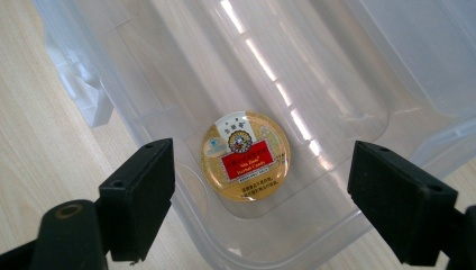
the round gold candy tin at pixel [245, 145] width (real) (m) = 0.068
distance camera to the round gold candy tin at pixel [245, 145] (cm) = 18.6
